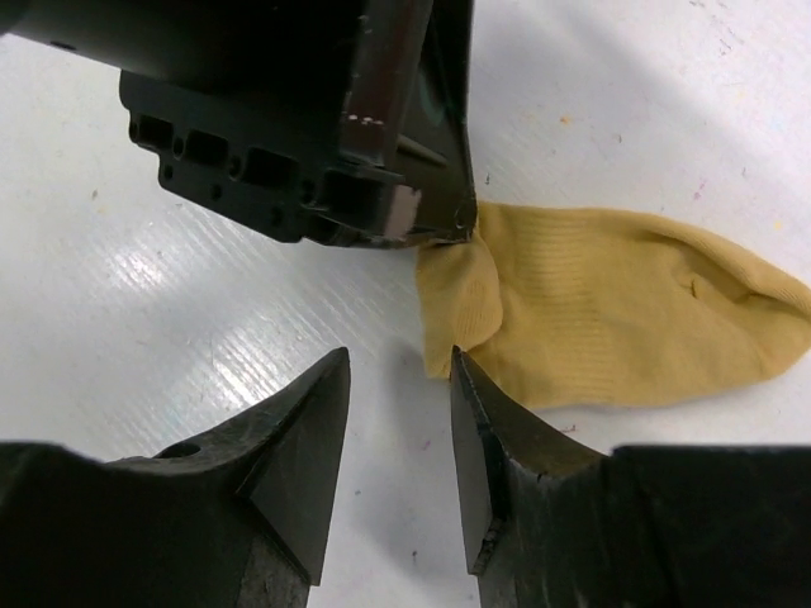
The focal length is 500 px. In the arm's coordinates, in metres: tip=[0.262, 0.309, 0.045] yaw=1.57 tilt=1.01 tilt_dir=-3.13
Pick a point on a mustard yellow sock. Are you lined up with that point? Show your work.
Mustard yellow sock: at (578, 304)
Where the gripper would land if it went straight down: (405, 364)
Offset right in the image ~ 0.064 m
Offset up in the image ~ 0.022 m
Image right, in the arm's axes = (cos(yaw), sin(yaw)) = (cos(1.57), sin(1.57)) = (0.001, 1.000)
Image up, in the arm's axes = (-sin(yaw), cos(yaw)) = (-1.000, 0.001)
Move = offset right * image right + offset up * image up = 0.064 * (0.001, 1.000) + 0.022 * (-1.000, 0.001) = (-0.022, 0.064) m
Target = tip + move = (0.262, 0.309) + (-0.022, 0.064) = (0.240, 0.373) m
Distance to move = sqrt((-0.022)**2 + 0.064**2) = 0.068 m
Lined up (within 0.02 m)? 0.068 >= 0.02, so no
